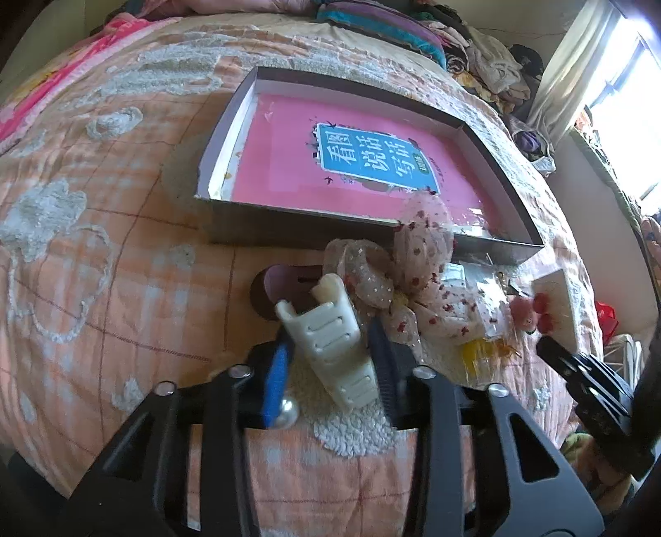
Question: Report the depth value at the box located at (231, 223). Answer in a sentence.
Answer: The box located at (231, 223) appears at a camera distance of 0.131 metres.

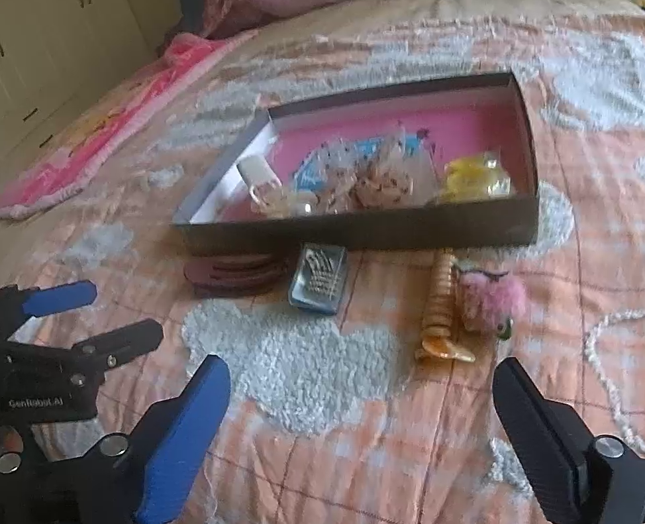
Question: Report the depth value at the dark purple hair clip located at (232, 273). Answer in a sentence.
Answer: The dark purple hair clip located at (232, 273) appears at a camera distance of 0.317 metres.

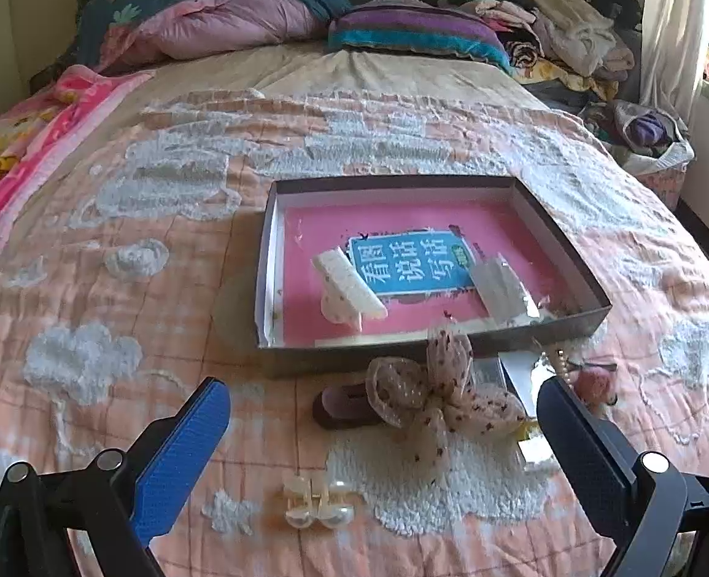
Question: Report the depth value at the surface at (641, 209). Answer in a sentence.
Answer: The surface at (641, 209) appears at a camera distance of 0.477 metres.

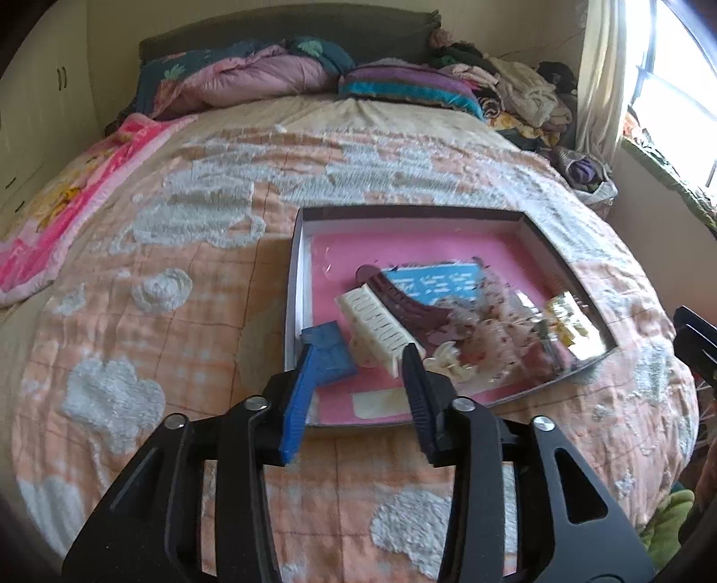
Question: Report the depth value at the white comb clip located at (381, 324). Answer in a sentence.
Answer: The white comb clip located at (381, 324) appears at a camera distance of 0.189 metres.

